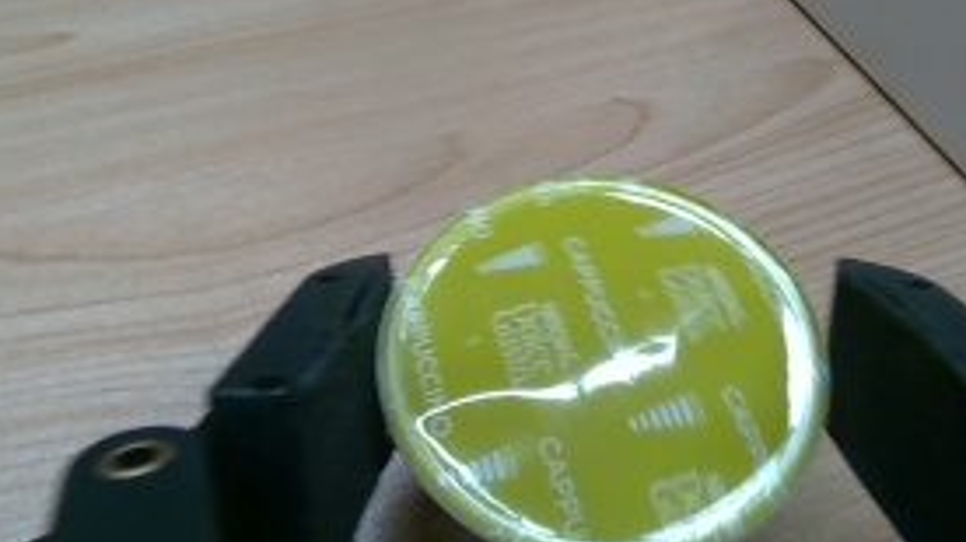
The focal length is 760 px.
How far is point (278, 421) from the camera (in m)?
0.066
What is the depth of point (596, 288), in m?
0.084
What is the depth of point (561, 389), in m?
0.078
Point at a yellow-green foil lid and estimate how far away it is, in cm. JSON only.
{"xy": [603, 382], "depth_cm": 7.8}
